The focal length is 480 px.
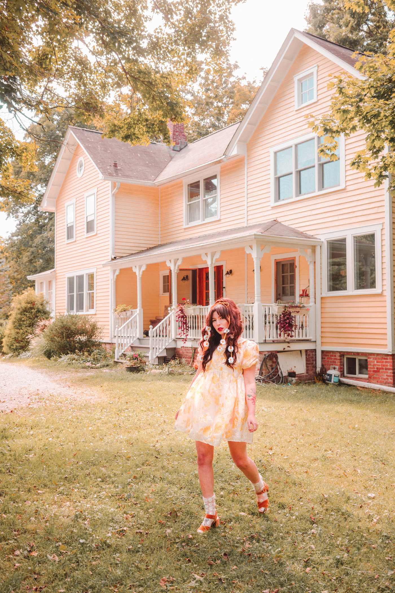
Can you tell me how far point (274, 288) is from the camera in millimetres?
14523

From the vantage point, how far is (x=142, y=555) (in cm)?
363

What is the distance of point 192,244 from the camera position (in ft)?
48.5

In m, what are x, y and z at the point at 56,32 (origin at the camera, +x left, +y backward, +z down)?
(1.96, -6.66, -3.66)

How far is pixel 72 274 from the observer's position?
2202 cm

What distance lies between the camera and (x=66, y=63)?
29.9 feet

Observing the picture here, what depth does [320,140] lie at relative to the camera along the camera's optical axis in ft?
42.5

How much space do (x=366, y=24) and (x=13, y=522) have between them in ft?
91.3

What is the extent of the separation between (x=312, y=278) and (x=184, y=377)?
4309 millimetres

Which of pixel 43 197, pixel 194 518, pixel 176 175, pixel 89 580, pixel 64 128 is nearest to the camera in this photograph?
pixel 89 580

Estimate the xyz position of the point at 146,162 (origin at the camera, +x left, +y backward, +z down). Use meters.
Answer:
(2.19, -20.59, -5.74)

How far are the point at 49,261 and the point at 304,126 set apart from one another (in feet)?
83.5

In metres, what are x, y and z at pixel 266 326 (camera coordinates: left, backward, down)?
(-1.72, -12.03, 0.76)

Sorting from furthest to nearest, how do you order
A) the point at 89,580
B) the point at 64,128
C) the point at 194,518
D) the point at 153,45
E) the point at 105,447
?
the point at 64,128 → the point at 153,45 → the point at 105,447 → the point at 194,518 → the point at 89,580

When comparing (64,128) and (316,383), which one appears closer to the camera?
(316,383)

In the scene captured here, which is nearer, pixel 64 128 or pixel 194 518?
pixel 194 518

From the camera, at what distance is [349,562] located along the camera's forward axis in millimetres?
3586

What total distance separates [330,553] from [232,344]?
1.78 meters

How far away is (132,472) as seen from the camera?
17.5 ft

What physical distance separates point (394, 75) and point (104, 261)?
13868mm

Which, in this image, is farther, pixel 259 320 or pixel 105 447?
pixel 259 320

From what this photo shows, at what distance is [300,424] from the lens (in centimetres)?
751

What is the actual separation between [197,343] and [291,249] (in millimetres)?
3918
